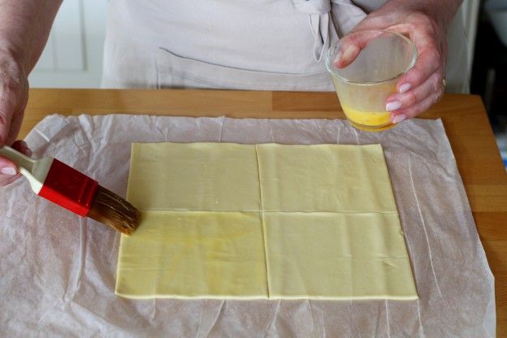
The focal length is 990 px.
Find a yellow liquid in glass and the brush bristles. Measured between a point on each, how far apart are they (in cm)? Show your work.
Yellow liquid in glass: pixel (368, 119), depth ≈ 100.6 cm
Brush bristles: pixel (114, 211), depth ≈ 98.0 cm
Gap across the image ≈ 27.0 cm
Depth gap = 100.6 − 98.0 = 2.6 cm
Distance = √(gap across the image² + depth gap²) = √(27.0² + 2.6²) = 27.1 cm
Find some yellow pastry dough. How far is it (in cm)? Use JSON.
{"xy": [262, 223], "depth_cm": 101.9}
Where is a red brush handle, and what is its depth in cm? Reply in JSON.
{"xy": [69, 188], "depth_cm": 95.5}
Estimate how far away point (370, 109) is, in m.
0.991
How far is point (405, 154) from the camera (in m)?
1.112
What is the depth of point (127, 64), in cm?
121.9
